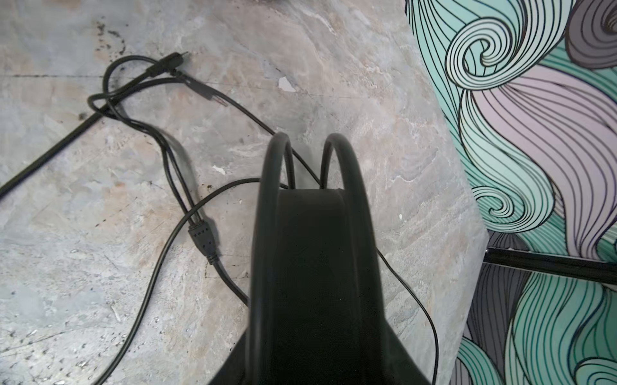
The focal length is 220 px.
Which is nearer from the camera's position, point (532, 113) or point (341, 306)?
point (341, 306)

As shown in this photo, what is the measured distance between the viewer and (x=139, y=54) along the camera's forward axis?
0.163 metres

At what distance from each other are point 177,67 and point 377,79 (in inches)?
10.44

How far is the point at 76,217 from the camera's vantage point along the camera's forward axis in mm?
139

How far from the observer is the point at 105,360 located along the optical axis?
0.144 metres

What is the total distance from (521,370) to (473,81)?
1.756ft

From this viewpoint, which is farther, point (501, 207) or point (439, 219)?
point (501, 207)

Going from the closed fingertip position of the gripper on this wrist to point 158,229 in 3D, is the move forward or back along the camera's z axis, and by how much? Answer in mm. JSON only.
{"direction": "forward", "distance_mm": 70}

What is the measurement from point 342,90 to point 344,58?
42 millimetres

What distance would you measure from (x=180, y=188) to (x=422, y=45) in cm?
47.1

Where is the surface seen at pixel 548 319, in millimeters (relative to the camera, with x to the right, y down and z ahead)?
(485, 256, 454)

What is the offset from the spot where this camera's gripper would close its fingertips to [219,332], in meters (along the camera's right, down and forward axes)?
(-0.082, 0.064, 0.090)

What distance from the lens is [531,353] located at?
432 millimetres

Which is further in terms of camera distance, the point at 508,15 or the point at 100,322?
the point at 508,15

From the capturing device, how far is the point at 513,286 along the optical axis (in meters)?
0.530

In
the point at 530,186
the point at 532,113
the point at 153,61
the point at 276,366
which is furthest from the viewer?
the point at 530,186

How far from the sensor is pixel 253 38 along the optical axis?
8.52 inches

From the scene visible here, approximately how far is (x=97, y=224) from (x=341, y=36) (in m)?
0.315

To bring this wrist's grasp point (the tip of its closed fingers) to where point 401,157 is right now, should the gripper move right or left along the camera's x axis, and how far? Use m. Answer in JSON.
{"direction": "right", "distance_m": 0.139}

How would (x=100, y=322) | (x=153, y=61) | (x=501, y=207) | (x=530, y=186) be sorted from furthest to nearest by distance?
(x=501, y=207)
(x=530, y=186)
(x=153, y=61)
(x=100, y=322)

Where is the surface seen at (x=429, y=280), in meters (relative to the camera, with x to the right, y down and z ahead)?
(0.198, 0.151, 0.385)

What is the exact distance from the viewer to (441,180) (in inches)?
16.98

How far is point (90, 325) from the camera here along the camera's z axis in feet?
0.460

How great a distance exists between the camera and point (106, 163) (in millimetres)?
149

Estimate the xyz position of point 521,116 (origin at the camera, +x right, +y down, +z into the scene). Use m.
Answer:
(0.374, -0.126, 0.399)

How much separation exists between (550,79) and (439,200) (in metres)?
0.244

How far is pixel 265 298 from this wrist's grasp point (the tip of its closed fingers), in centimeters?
4.6
